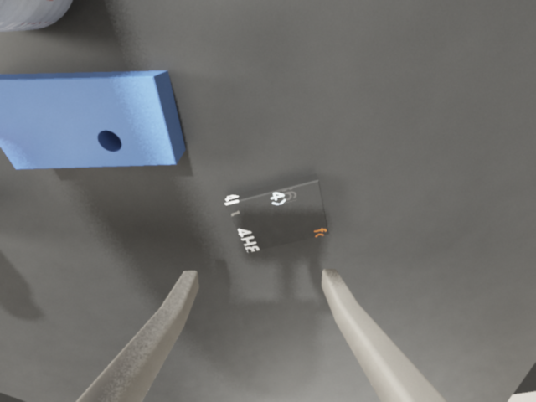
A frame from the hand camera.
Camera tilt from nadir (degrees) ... 35
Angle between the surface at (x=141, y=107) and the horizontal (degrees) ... 0
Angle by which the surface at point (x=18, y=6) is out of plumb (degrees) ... 2
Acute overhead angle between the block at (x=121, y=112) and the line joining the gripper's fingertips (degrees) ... 2
